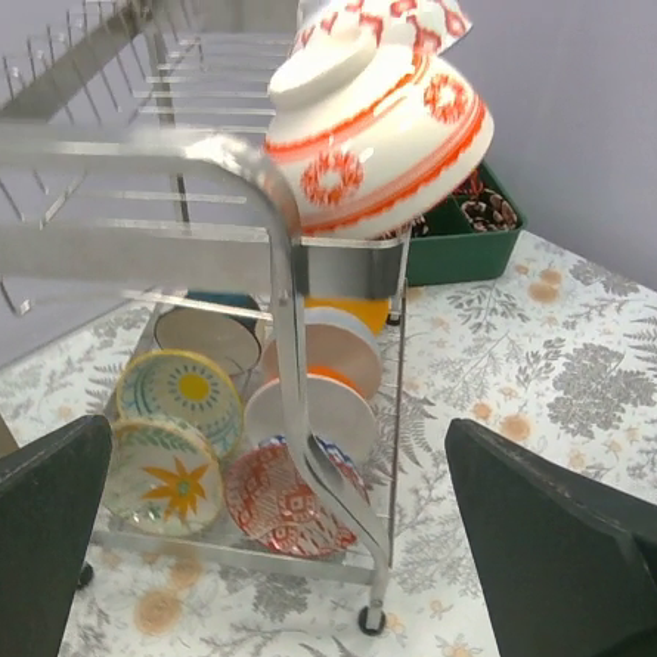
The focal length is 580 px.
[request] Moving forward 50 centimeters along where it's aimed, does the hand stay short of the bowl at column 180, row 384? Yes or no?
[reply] no
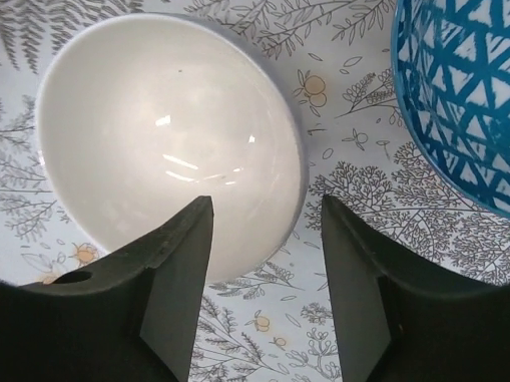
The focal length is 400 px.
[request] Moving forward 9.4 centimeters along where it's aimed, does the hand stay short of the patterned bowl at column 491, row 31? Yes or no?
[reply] no
